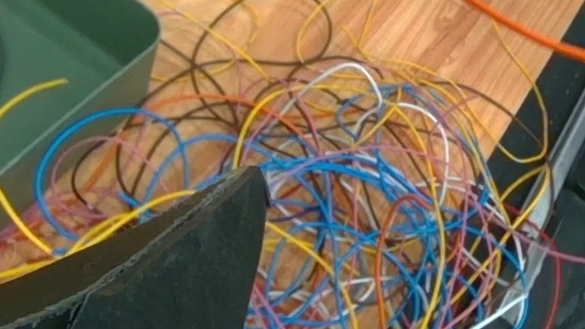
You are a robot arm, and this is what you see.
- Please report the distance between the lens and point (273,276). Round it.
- Somewhere near 35 cm.
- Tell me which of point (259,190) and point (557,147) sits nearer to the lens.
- It looks like point (259,190) is nearer.
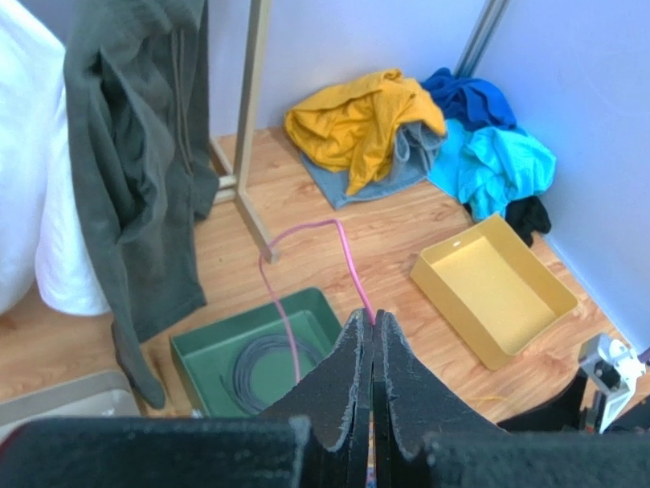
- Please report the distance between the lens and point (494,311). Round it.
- Somewhere near 80 cm.
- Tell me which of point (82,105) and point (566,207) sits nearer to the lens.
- It looks like point (82,105) is nearer.
